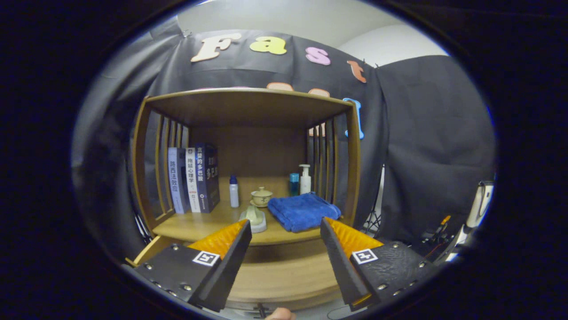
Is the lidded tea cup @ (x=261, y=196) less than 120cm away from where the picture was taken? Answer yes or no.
Yes.

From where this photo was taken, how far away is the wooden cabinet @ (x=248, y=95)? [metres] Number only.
0.29

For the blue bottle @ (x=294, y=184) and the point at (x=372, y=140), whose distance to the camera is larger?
point at (x=372, y=140)

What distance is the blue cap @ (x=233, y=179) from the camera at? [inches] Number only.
20

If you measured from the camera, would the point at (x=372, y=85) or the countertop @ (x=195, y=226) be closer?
countertop @ (x=195, y=226)

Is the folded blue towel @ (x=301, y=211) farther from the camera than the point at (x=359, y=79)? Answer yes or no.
No.

